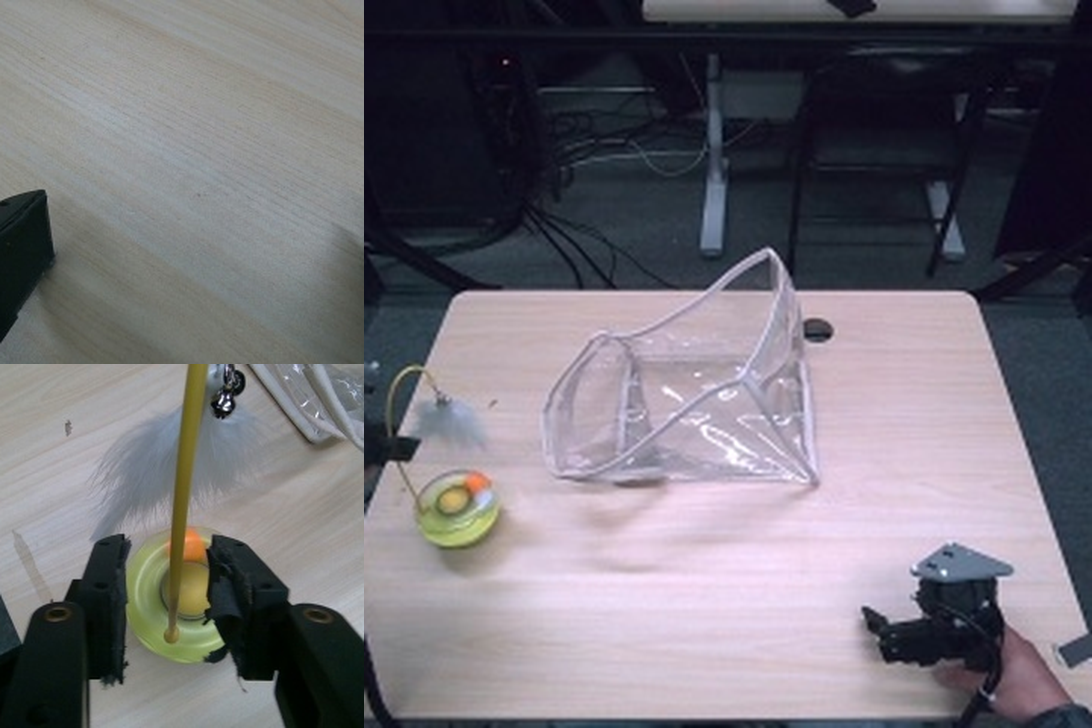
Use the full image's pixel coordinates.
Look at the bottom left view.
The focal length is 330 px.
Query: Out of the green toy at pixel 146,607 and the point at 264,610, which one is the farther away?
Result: Seen from the camera, of the green toy at pixel 146,607 and the point at 264,610 the further one is the green toy at pixel 146,607.
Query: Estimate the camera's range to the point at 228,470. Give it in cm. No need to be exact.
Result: From the viewpoint of this photo, the point at 228,470 is 29 centimeters away.
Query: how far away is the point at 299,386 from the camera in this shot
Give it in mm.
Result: The distance from the camera to the point at 299,386 is 306 millimeters.
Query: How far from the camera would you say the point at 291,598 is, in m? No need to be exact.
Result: The depth of the point at 291,598 is 0.27 meters.
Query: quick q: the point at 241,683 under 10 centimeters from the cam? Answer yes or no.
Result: no
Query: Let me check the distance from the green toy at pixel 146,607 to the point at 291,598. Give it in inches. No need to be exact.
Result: Taking depth into account, the green toy at pixel 146,607 and the point at 291,598 are 5 inches apart.
